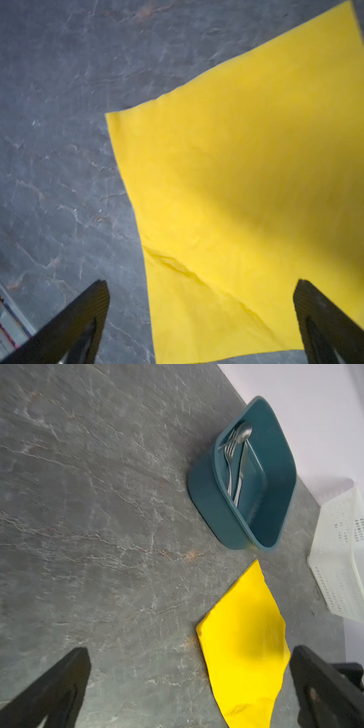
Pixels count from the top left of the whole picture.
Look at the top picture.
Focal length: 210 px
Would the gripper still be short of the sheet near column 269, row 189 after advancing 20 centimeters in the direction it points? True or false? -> False
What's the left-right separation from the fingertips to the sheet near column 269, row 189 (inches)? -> Right 2.0 inches
